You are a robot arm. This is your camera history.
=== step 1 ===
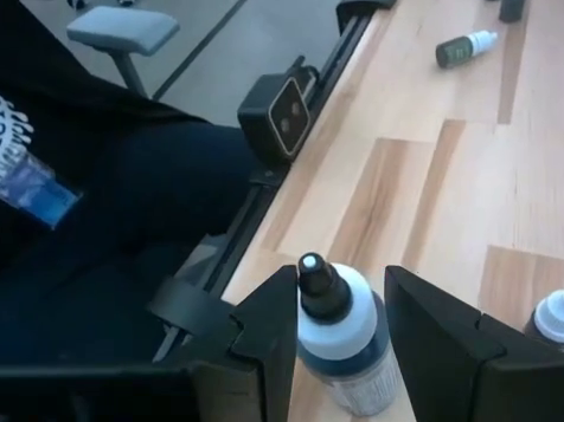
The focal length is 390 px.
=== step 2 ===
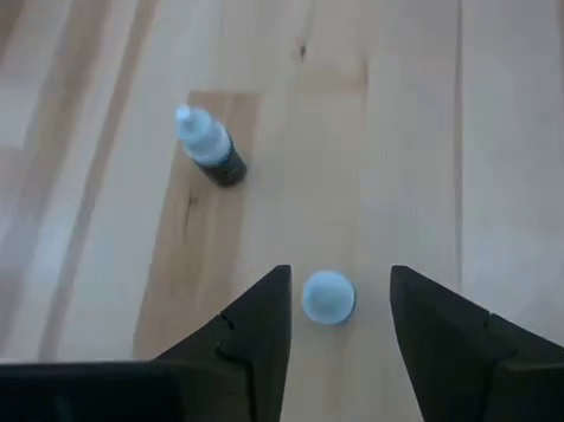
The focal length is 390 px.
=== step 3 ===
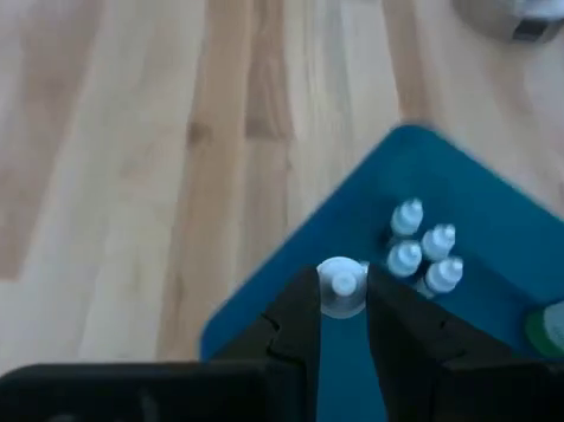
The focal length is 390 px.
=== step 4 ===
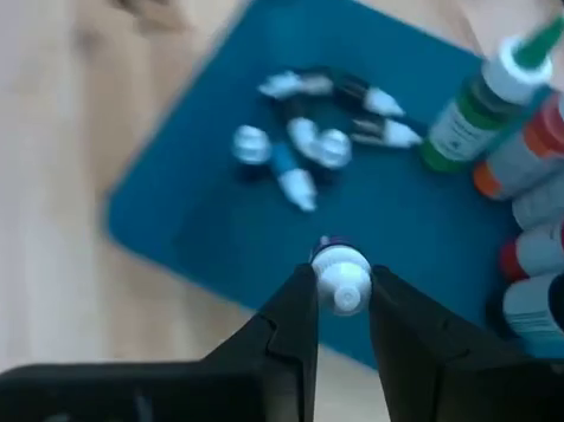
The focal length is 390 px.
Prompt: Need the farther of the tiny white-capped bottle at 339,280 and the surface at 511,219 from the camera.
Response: It would be the surface at 511,219.

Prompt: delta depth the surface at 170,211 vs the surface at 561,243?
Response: 0.05 metres behind.

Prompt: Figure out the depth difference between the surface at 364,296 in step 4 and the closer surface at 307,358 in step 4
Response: Roughly 0.03 metres.

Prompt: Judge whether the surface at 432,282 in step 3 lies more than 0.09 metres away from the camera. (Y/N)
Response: Y

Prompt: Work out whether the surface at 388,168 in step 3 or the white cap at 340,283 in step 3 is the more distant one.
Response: I'd go with the surface at 388,168 in step 3.

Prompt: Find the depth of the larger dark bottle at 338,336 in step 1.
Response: Looks like 0.11 metres.

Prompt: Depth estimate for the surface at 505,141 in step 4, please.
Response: Close to 0.23 metres.

